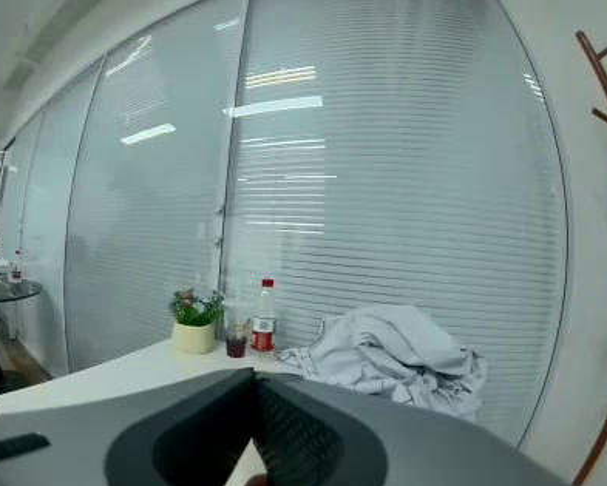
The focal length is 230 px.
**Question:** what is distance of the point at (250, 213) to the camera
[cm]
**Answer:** The depth is 71.2 cm.

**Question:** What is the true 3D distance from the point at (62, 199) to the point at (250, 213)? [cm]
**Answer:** Looks like 133.8 cm.

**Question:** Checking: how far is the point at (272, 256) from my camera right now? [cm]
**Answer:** It's 68.9 cm away.

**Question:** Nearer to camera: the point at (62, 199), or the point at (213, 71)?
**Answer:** The point at (213, 71), I think.

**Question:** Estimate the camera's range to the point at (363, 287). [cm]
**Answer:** Its depth is about 63.6 cm.

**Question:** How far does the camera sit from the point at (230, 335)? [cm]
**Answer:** Looks like 58.6 cm.

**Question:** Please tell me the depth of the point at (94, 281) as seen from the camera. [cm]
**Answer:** It's roughly 84.1 cm from the lens.

